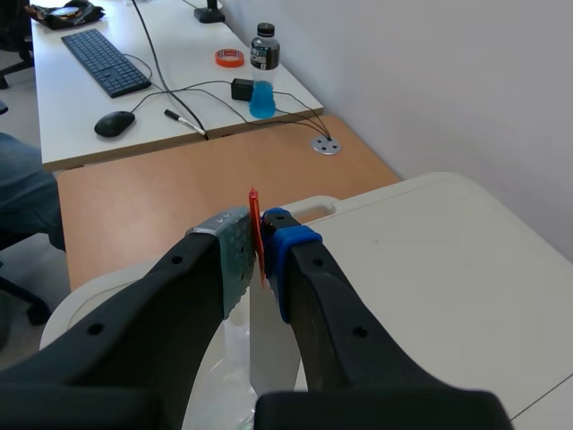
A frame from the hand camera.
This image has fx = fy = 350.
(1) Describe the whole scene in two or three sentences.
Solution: A dark two-fingered gripper holds a thin red object above pale, smooth surfaces. Behind it is a desk with computer gear, a drink and some cables, next to a plain light wall. Part of a person's leg in blue trousers shows at the left edge.
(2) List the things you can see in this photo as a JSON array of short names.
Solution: ["gripper", "thin red object", "keyboard", "computer mouse", "bottle", "roll of tape", "pen", "cables", "desk", "white board-like surface"]
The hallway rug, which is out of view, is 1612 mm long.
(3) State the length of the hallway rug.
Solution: The hallway rug is 1612 mm long.
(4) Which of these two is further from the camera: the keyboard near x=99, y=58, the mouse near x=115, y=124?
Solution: the keyboard
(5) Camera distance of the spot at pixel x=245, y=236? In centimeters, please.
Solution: 12.2 cm
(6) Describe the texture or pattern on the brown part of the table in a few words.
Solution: Smooth, with a faint wood-like look
